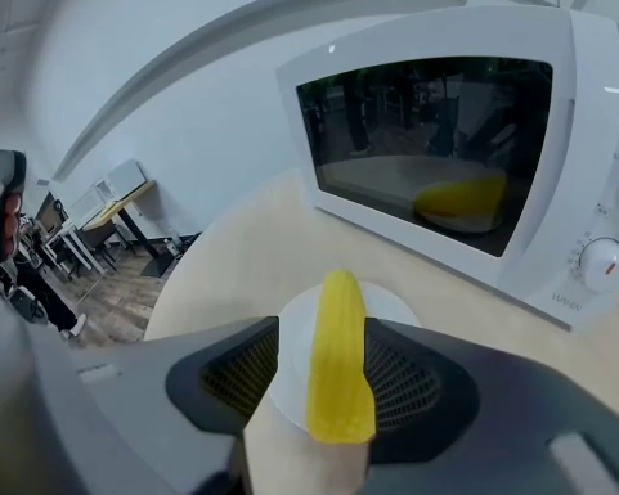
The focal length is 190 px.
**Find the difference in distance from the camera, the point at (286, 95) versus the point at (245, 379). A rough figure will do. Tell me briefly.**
Just about 0.16 m.

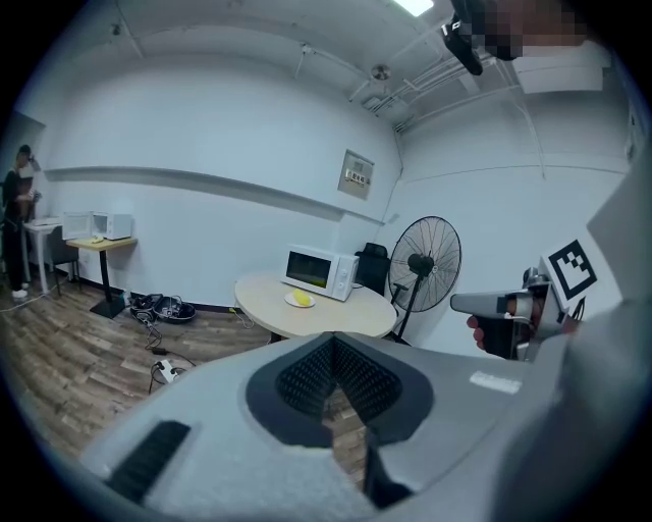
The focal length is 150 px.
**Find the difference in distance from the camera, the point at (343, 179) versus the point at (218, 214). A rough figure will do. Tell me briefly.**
Just about 0.38 m.

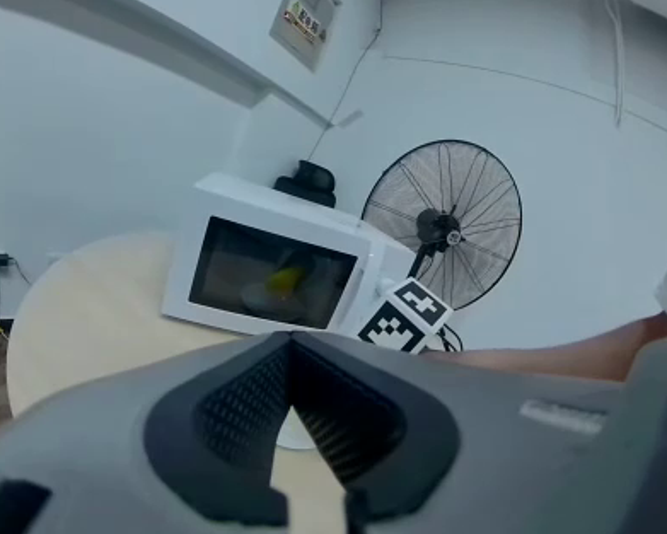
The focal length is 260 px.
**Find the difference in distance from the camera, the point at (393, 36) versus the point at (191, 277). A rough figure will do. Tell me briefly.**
Just about 1.08 m.

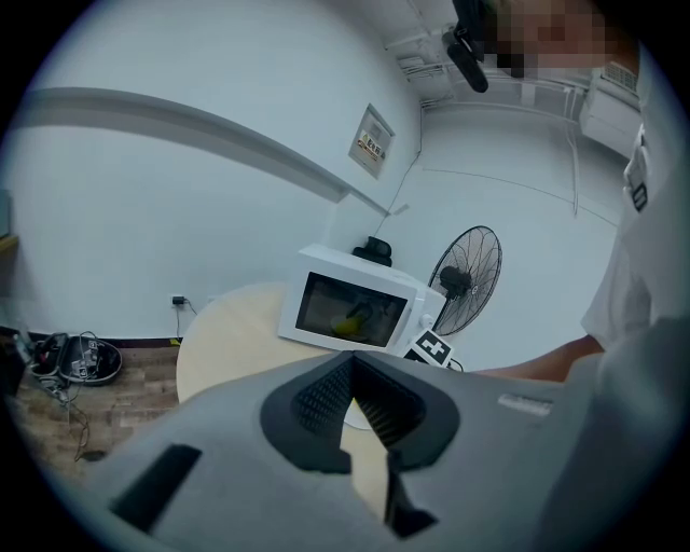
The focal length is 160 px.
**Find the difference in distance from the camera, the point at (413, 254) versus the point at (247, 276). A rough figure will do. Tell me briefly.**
Just about 0.56 m.

